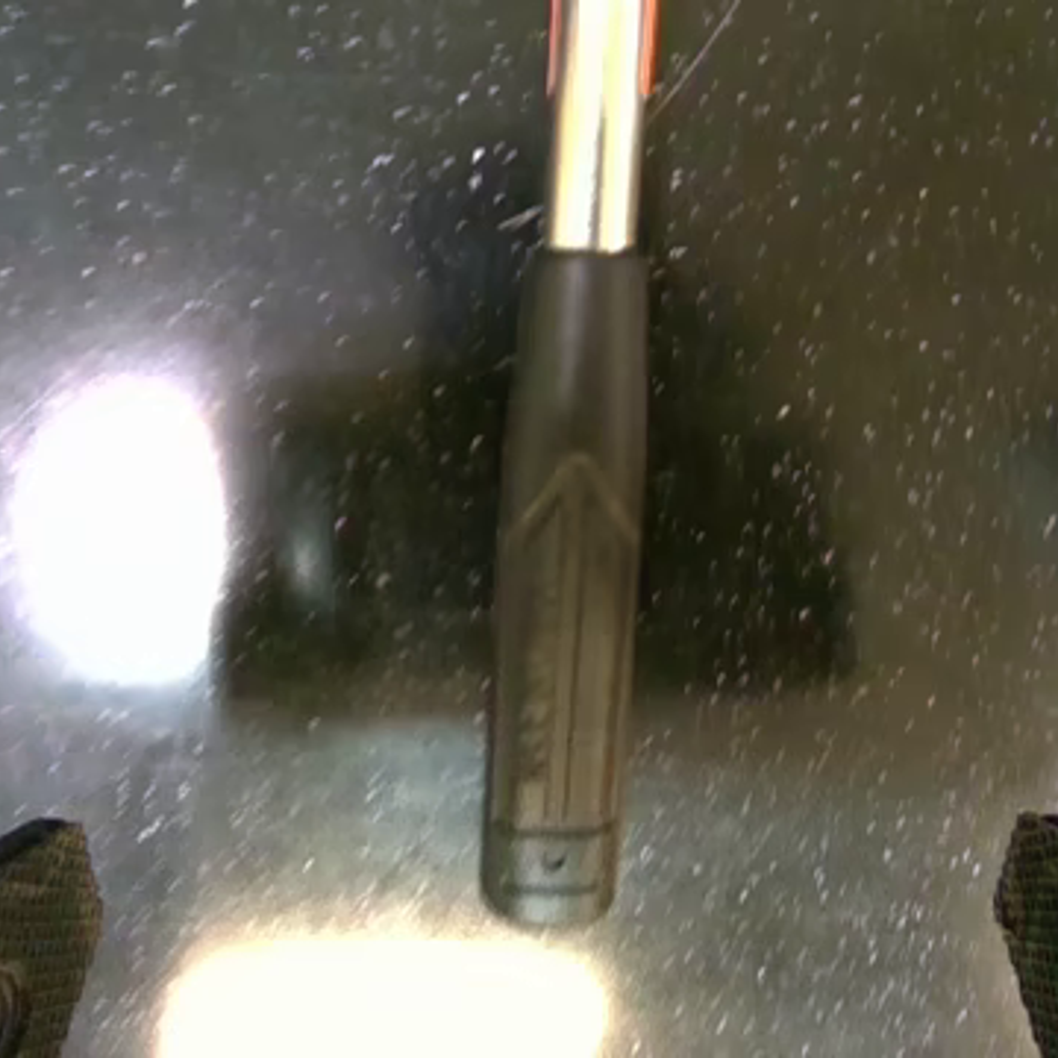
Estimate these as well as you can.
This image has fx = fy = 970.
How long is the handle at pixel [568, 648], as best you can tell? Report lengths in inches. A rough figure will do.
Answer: 3 in
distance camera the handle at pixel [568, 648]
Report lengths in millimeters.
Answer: 109 mm
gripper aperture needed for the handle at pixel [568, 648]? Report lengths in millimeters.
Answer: 16 mm
